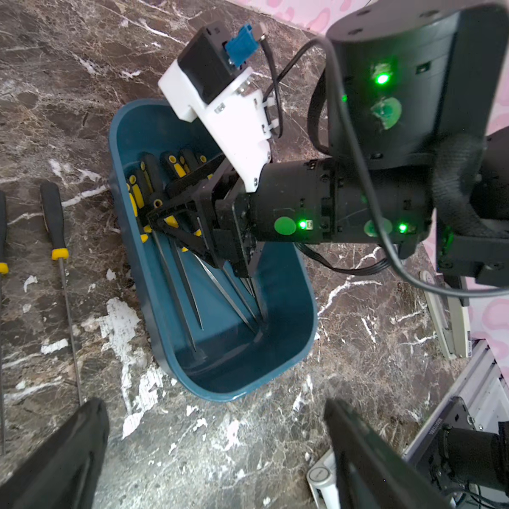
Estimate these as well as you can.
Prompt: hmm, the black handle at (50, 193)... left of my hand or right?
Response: left

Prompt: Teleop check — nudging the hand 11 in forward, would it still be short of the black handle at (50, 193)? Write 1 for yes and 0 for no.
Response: 0

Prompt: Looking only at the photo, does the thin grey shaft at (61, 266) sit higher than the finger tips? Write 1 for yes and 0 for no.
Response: 1

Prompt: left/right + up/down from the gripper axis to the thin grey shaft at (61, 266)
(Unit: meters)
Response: left 0.13 m; down 0.03 m

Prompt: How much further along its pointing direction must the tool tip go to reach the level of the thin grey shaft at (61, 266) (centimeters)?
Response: approximately 14 cm

